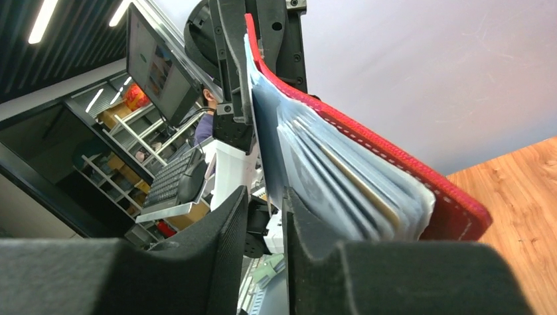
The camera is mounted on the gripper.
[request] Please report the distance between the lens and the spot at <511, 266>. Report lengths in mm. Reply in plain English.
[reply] Approximately 418 mm.
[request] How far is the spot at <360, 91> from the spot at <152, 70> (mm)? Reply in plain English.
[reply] Just about 468 mm.
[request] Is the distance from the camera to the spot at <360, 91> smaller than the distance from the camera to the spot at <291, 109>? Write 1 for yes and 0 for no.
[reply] 0
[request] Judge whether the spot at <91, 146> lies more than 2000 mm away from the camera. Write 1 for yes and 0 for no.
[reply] 1
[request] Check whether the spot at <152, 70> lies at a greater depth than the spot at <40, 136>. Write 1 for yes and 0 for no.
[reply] 0
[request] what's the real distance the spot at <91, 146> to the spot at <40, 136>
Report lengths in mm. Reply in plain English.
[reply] Estimated: 591 mm.
